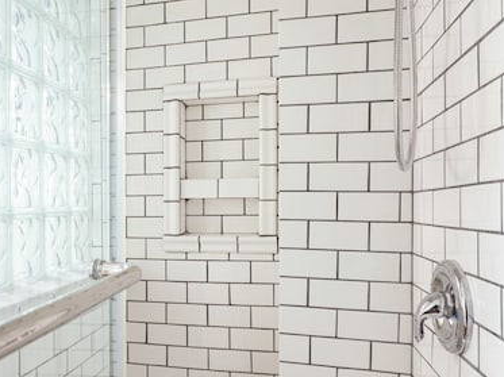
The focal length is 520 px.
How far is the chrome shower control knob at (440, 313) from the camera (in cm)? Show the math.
Opposite edges: (449, 259), (449, 352)
Physical span ≈ 18.2 cm
Span in pixels = 352 − 259 = 93 px
Depth = focal length × physical span / span in pixels = 520 × 18.2 / 93 = 101.8 cm
